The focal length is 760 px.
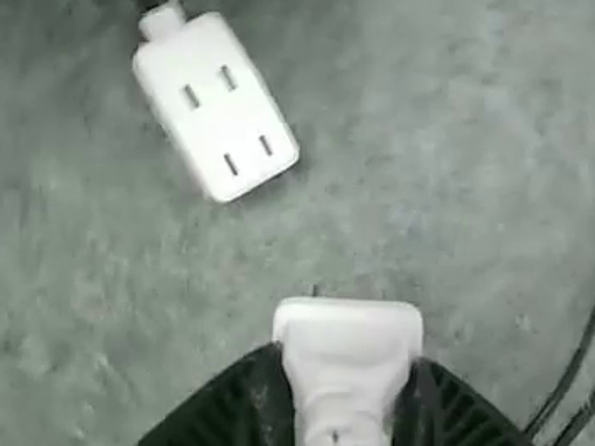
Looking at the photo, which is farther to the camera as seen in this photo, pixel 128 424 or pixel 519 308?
pixel 519 308

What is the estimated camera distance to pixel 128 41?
0.238 m

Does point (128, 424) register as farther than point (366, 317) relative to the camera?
Yes

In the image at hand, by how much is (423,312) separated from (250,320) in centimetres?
6.4

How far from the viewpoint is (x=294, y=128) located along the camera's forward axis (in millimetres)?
254

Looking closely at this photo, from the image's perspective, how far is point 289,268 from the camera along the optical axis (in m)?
0.257

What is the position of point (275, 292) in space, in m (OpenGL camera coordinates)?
(-0.007, -0.023, -0.256)

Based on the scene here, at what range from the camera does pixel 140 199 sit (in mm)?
242

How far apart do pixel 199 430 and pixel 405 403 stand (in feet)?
0.106

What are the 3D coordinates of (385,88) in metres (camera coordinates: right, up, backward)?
(0.030, 0.046, -0.262)

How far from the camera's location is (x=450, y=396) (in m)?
0.119

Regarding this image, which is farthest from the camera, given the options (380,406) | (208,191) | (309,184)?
(309,184)

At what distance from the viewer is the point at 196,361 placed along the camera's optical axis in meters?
0.251

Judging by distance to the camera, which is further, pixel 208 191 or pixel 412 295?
pixel 412 295

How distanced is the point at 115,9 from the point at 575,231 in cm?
18.2

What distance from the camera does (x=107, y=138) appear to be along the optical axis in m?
0.239

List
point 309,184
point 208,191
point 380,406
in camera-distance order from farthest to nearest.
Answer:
point 309,184 > point 208,191 > point 380,406

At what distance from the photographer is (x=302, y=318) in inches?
5.08

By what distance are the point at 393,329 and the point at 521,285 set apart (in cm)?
17.1

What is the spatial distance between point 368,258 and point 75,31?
0.115 metres

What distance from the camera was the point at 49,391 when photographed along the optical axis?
23.9cm

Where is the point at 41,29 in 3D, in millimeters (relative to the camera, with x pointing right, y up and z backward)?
(-72, 55, -232)

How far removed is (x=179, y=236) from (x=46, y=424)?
0.069 m
